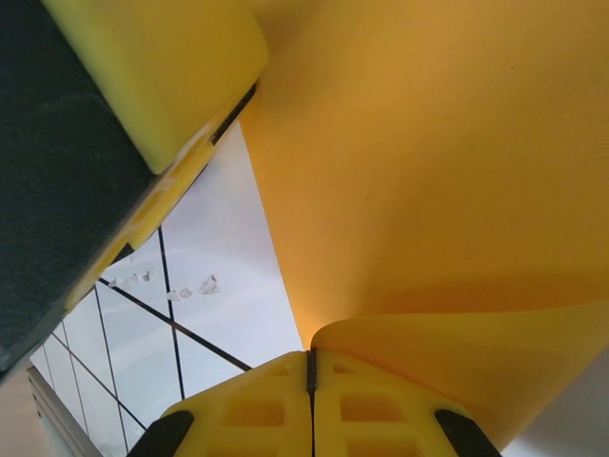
What's the distance from my viewpoint to the point at (x=414, y=59)? No need to be exact. Spell it out. eight centimetres
the depth at the point at (x=308, y=103)? No need to be exact. Spell it out. ten centimetres
I'd like the distance from the camera to the point at (x=325, y=344). No need to be exact. Spell it out. nine centimetres
is the point at (x=267, y=208) closer than 7.6 centimetres to the camera no
Which object has the greater depth, the point at (x=569, y=429) or the point at (x=246, y=131)? the point at (x=246, y=131)
Where along the depth axis is the point at (x=523, y=140), counting from the camera? No need to be exact. Spell it out. seven centimetres
